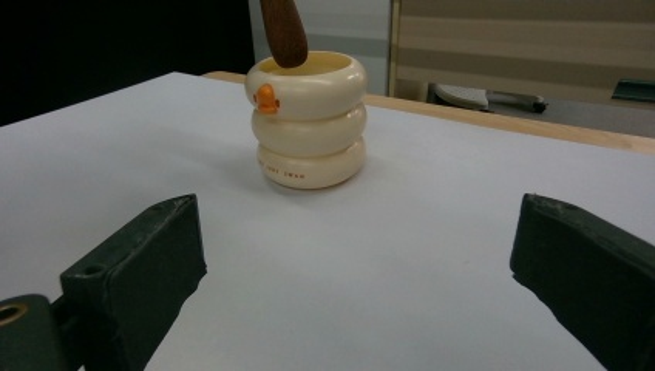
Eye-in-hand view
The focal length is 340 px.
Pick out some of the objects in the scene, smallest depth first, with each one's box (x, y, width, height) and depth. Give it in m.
brown wooden handle: [260, 0, 47, 68]; 0.250 m
cream ceramic cup: [244, 51, 124, 70]; 0.250 m
cream ceramic cup: [252, 104, 114, 54]; 0.270 m
cream ceramic cup: [256, 138, 110, 51]; 0.283 m

